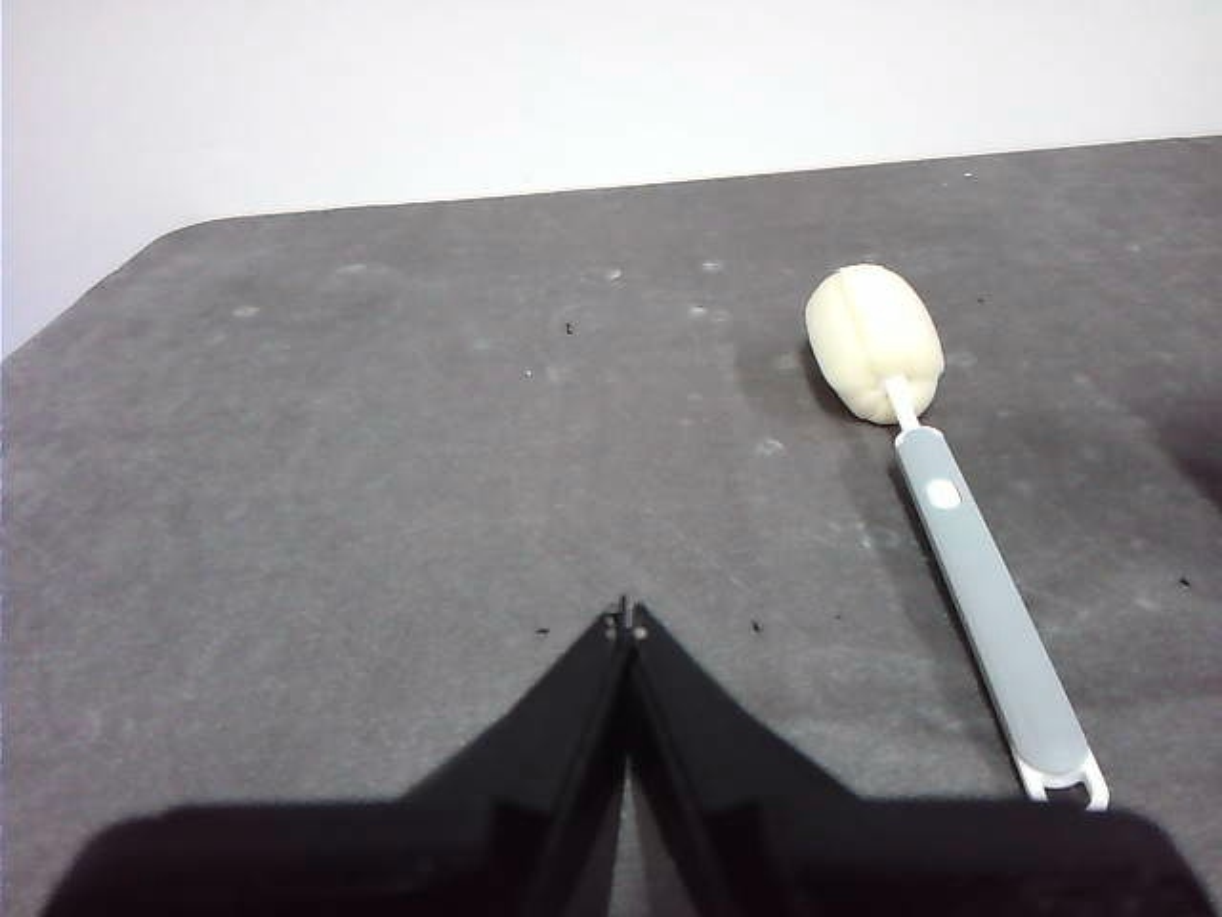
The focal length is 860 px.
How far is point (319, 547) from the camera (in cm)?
34.3
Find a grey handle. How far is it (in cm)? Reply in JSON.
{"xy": [1045, 736], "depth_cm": 23.3}
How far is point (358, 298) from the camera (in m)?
0.564
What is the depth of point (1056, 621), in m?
0.282
